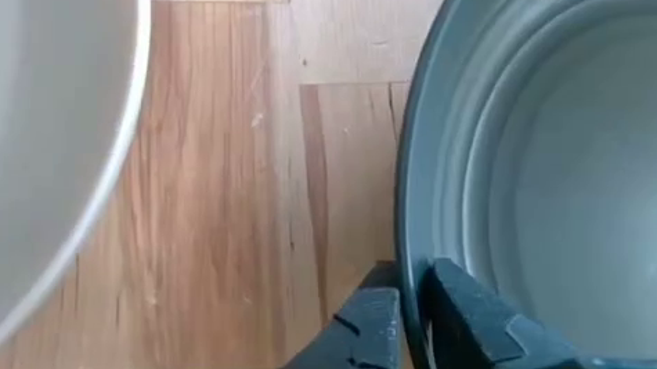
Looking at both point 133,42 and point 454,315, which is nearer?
point 454,315

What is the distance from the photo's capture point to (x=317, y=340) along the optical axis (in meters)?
0.067

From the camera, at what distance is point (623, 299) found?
11.9 cm

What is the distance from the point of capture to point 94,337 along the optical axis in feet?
0.348

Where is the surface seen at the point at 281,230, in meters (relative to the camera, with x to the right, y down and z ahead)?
(-0.011, 0.012, 0.115)

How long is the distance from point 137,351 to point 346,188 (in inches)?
2.50

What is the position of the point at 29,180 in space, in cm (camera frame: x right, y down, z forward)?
(-6.7, -0.1, 10.7)

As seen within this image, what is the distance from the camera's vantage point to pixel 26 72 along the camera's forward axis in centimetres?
10.9

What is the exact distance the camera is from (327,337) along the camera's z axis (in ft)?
0.222

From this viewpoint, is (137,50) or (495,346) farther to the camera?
(137,50)

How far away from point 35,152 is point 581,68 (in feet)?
0.464

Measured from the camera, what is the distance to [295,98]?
11.8cm

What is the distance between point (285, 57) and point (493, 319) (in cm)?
8.2

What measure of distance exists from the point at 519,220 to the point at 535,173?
0.046 ft

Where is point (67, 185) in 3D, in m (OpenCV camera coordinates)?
(-0.059, 0.001, 0.108)

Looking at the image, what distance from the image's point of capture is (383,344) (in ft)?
0.210

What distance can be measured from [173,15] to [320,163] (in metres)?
0.051

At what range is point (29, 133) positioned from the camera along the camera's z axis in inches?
4.25

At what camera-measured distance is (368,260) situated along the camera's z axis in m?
0.117
